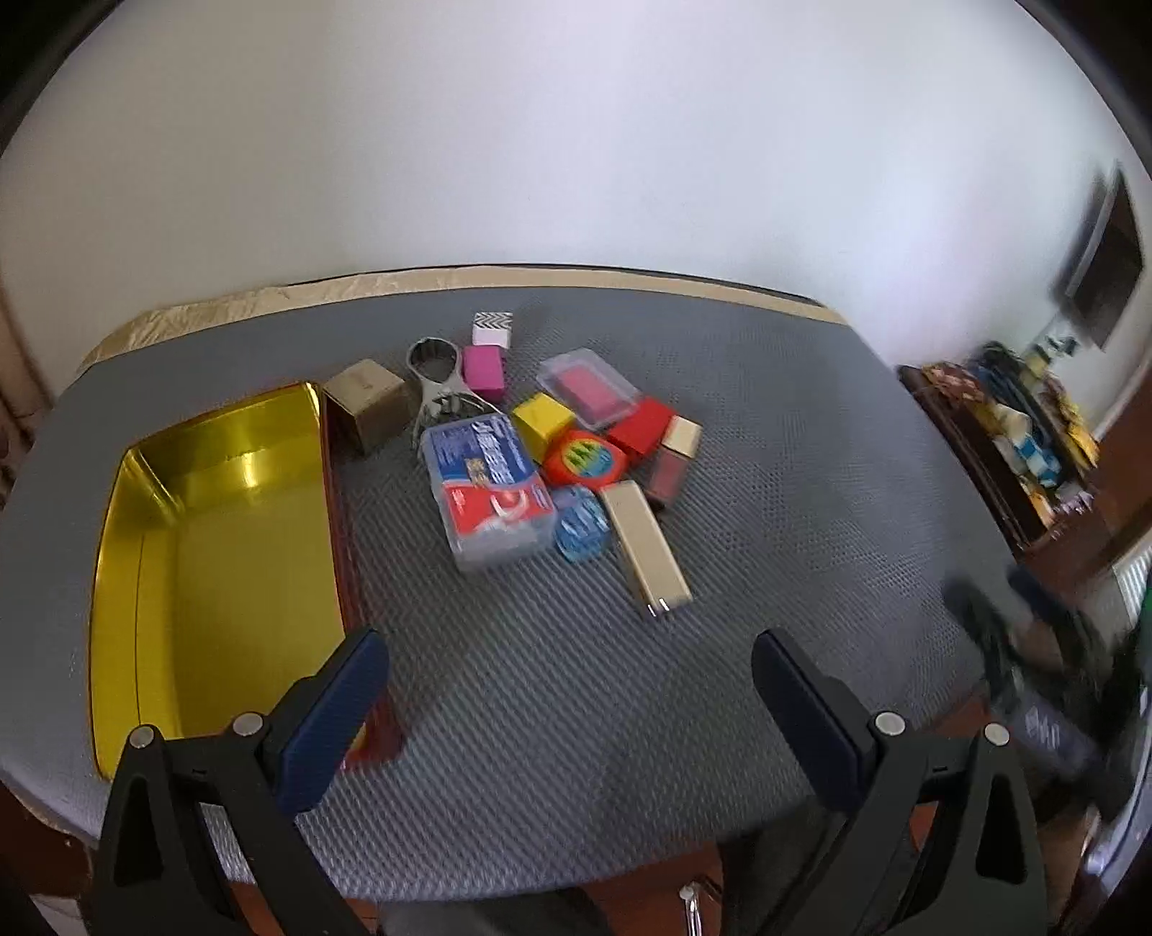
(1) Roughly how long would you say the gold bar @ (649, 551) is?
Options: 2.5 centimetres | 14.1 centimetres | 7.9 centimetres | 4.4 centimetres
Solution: 7.9 centimetres
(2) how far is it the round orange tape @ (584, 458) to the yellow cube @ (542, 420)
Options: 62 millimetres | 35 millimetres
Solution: 35 millimetres
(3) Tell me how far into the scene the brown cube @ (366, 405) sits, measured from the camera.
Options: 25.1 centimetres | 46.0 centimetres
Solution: 25.1 centimetres
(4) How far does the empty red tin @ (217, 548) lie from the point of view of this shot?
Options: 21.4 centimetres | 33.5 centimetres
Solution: 21.4 centimetres
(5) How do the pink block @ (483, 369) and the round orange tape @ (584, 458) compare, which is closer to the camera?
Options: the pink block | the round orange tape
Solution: the round orange tape
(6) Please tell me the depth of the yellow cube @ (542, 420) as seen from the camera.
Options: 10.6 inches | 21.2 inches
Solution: 10.6 inches
